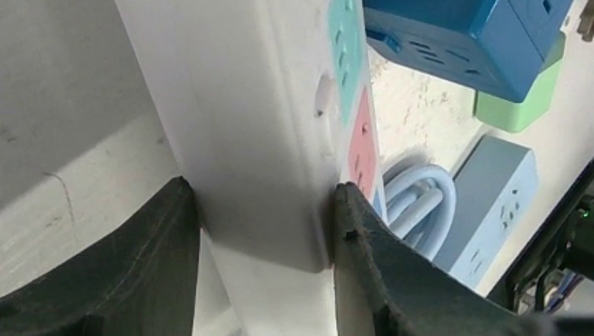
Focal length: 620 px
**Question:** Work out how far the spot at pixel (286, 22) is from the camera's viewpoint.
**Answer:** about 10.4cm

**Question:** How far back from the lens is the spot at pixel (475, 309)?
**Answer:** about 7.6cm

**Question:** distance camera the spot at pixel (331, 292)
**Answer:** about 15.0cm

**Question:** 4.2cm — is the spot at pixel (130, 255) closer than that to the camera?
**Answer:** no

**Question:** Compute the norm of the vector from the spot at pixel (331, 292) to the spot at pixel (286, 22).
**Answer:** about 7.1cm

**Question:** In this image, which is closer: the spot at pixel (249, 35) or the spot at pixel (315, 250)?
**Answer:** the spot at pixel (249, 35)

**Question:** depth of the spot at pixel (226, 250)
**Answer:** about 14.5cm

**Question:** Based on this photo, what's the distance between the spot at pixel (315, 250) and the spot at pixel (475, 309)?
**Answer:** about 6.6cm

